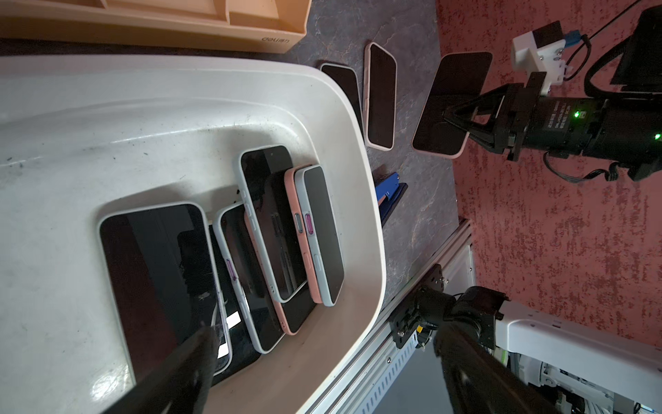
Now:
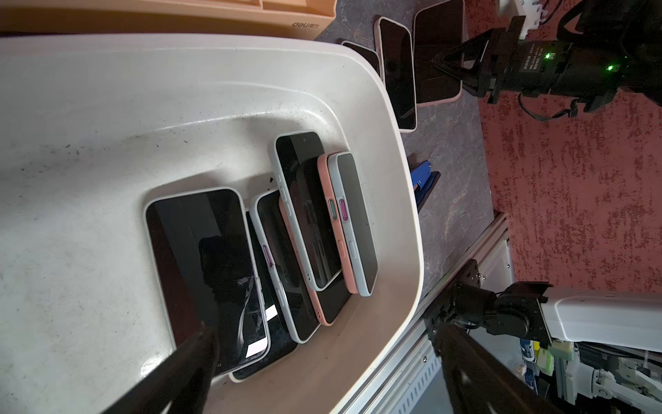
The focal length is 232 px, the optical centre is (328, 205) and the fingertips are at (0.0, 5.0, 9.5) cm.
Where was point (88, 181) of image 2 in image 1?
[34, 195]
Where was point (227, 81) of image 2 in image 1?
[191, 97]
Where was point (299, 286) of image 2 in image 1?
[264, 297]
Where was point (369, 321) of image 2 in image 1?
[332, 329]
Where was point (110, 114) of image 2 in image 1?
[60, 127]
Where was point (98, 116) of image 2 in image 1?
[45, 128]
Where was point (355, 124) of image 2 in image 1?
[324, 138]
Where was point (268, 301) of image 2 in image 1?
[231, 313]
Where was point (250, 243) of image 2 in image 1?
[212, 257]
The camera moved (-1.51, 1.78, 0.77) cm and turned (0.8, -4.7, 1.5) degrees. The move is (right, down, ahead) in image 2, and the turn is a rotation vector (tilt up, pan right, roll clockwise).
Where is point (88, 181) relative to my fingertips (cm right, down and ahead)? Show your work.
Match in image 1: (34, 195)
Lens distortion: small
Corrected for the turn = (34, 195) rotated by (-0.8, 4.7, -1.5) degrees = (79, 206)
Shift in y = 206 - 181 = 25 px
Pixels from centre = 206 - 205 = 1 px
Depth = (focal length * move down - pixels from centre * move ahead) / shift = (232 * 1.78 - 1 * 0.77) / 25 = (412.96 - 0.77) / 25 = 412.19 / 25 = 16.5 cm
Right of the camera = (x - centre x) * depth / focal length = (88 - 328) * 16.5 / 232 = -17.1 cm
Down from the camera = (y - centre y) * depth / focal length = (181 - 205) * 16.5 / 232 = -1.7 cm
Offset = (right, down, depth) - fingertips = (-17.1, -1.7, 16.5) - (0.0, 5.0, 9.5) = (-17.1, -6.7, 7.0) cm
Between the fingers? no
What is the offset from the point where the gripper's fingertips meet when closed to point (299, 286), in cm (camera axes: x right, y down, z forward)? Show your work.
Match in image 1: (264, 297)
Lens distortion: small
Corrected for the turn = (264, 297) rotated by (-0.8, 4.7, -1.5) degrees = (286, 300)
Shift in y = 300 - 286 = 14 px
Pixels from centre = 300 - 205 = 95 px
Depth = (focal length * move down - pixels from centre * move ahead) / shift = (232 * 1.78 - 95 * 0.77) / 14 = (412.96 - 73.15) / 14 = 339.81 / 14 = 24.3 cm
Right of the camera ≈ -3.1 cm
Down from the camera ≈ 7.9 cm
Offset = (right, down, depth) - fingertips = (-3.1, 7.9, 24.3) - (0.0, 5.0, 9.5) = (-3.1, 2.9, 14.8) cm
Between the fingers? no
